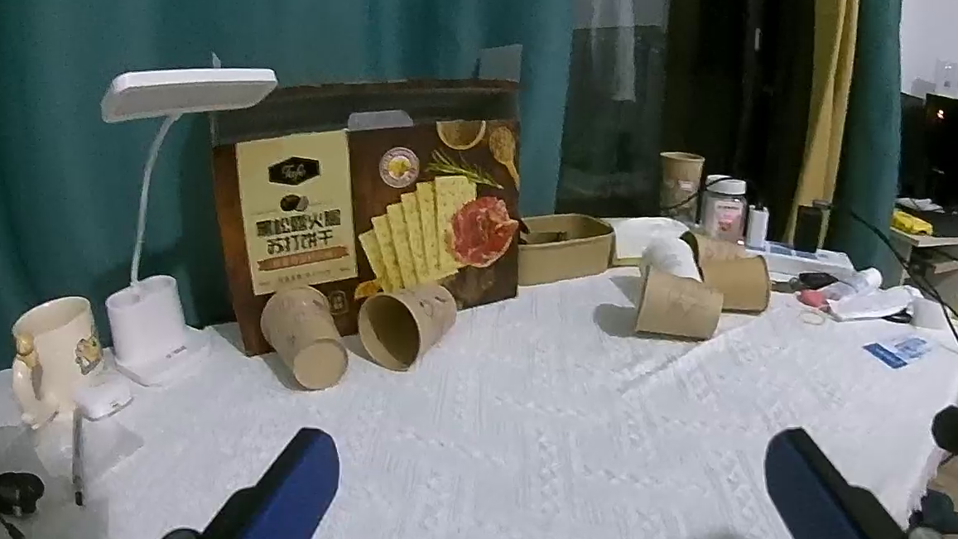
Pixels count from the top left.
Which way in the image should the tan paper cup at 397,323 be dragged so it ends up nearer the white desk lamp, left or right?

left

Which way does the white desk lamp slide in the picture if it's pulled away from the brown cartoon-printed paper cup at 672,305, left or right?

left

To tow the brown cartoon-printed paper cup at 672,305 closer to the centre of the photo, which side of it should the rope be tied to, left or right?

left

